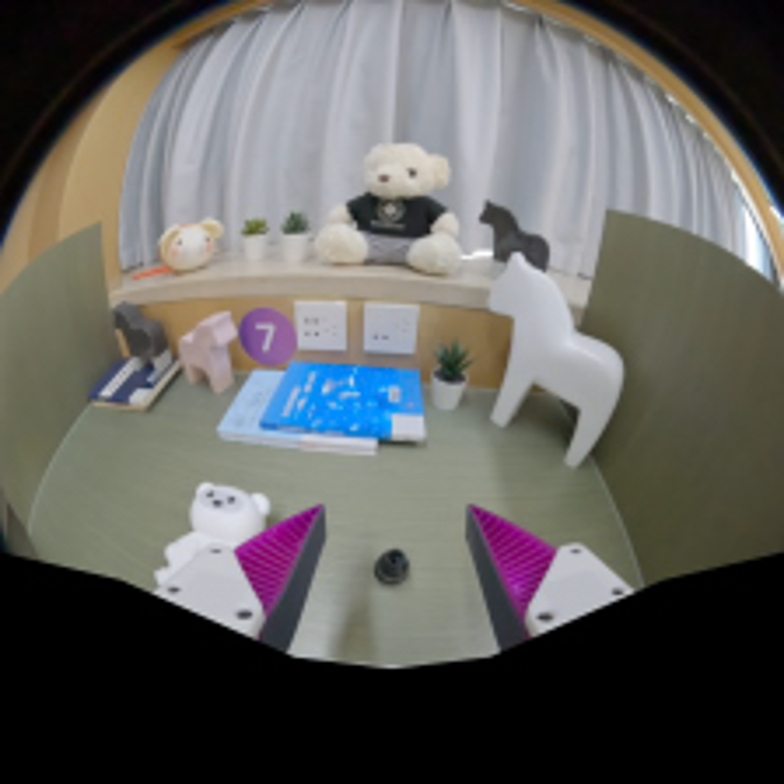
Depth estimate for the teddy bear at (397, 222), please. Reply in plain English.
It's 46.6 centimetres away.
What's the z-distance of the blue book at (386, 404) from the camera? Reply in plain English.
46.0 centimetres or so.
What is the length of the blue book at (386, 404) at its widest or tallest, whichever is longer? Reply in plain English.
23.0 centimetres end to end.
